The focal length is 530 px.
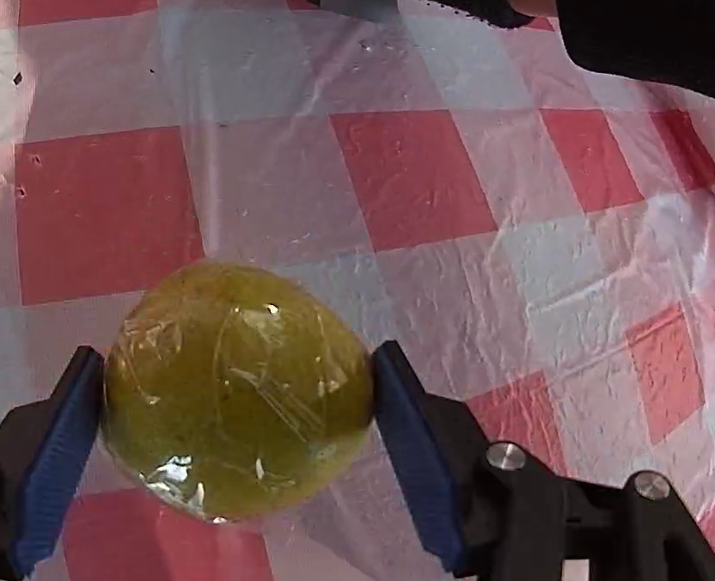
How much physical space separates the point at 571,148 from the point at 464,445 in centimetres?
19.7

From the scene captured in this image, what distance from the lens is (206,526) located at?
0.437 ft

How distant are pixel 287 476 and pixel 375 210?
107mm

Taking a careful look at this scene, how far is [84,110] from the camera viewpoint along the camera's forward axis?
0.152m

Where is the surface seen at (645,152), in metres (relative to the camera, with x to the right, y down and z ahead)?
(0.172, -0.072, 0.270)

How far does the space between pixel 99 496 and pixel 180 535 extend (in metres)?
0.025

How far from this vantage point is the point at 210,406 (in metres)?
0.095

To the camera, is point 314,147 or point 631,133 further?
point 631,133

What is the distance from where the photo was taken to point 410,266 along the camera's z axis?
18.2 centimetres

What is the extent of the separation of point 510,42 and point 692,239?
0.153 m

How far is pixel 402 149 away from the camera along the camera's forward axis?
0.646 ft

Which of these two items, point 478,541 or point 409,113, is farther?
point 409,113

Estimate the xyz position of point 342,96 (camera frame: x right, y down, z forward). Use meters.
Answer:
(-0.004, -0.074, 0.194)

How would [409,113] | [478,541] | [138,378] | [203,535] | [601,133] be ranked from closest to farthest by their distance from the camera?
[478,541]
[138,378]
[203,535]
[409,113]
[601,133]

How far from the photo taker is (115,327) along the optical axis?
139 mm

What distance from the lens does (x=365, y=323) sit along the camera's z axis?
169mm

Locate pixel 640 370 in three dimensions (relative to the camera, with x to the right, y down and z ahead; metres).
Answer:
(0.130, 0.039, 0.216)

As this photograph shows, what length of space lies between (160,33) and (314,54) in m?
0.062

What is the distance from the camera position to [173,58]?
0.171 meters

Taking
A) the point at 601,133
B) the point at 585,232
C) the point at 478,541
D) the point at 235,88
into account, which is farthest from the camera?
the point at 601,133

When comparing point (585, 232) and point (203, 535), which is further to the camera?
point (585, 232)

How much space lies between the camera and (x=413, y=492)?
0.095m

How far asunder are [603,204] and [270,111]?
164 millimetres
